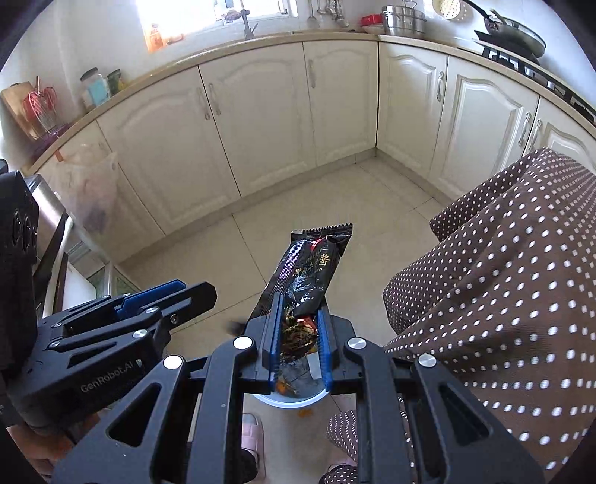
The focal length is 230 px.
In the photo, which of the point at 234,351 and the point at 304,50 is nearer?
the point at 234,351

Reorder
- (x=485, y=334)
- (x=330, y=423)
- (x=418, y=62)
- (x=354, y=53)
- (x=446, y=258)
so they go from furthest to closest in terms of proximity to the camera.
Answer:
(x=354, y=53), (x=418, y=62), (x=330, y=423), (x=446, y=258), (x=485, y=334)

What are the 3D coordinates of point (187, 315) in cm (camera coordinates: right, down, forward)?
(-6.0, 4.0, 11.2)

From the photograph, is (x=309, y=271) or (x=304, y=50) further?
(x=304, y=50)

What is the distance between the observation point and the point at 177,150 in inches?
30.49

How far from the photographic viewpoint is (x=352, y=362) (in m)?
0.072

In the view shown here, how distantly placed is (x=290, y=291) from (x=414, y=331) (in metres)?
0.148

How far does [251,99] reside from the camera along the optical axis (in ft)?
2.547

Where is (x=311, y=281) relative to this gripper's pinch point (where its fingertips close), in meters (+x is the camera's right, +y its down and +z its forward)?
(0.006, -0.017, -0.013)

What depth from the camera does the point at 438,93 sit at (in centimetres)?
68.5

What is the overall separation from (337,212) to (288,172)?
0.316 m

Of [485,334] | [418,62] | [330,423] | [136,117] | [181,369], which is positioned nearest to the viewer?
[181,369]

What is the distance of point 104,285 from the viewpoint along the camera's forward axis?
0.520 meters

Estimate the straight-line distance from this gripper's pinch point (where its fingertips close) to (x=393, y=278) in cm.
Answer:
32.3

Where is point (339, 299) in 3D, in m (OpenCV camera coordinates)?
(0.154, 0.202, 0.801)

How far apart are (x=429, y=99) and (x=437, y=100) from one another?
0.150 feet

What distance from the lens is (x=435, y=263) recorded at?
233 millimetres

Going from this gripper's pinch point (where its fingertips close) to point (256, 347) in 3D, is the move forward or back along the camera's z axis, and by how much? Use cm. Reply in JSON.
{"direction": "back", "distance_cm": 5.3}

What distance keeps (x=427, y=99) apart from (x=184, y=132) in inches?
40.95

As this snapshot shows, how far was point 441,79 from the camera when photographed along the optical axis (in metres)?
0.627

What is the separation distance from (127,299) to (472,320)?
0.772 feet

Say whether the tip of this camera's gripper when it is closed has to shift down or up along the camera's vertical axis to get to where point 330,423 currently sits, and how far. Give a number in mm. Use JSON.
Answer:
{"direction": "down", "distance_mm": 298}

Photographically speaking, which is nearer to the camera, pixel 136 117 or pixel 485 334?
pixel 485 334

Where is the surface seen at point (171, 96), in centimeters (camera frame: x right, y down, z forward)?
(-45.1, -52.5, 61.4)

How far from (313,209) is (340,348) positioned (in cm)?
104.5

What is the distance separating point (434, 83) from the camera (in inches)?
26.54

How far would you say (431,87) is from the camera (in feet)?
2.291
